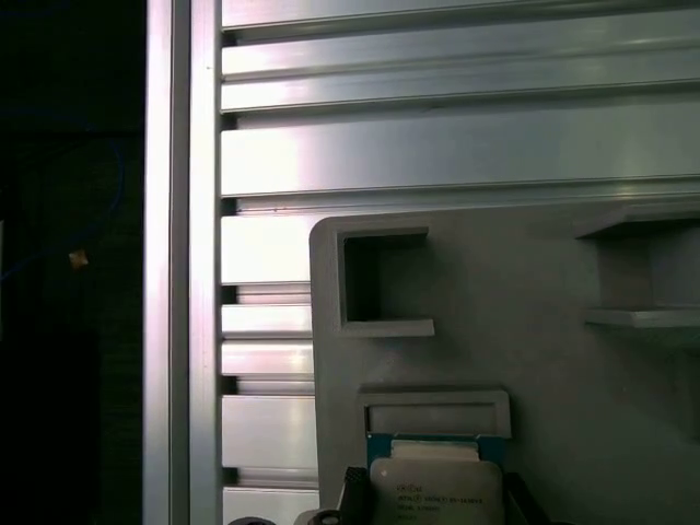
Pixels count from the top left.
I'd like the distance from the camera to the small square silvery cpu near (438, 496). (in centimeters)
14.0 centimeters
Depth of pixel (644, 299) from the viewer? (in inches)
7.0 inches
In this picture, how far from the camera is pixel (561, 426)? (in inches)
7.1 inches
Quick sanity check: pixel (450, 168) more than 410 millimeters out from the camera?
no
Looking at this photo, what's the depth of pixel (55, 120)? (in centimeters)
109.0 centimeters
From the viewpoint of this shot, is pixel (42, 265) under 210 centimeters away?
yes
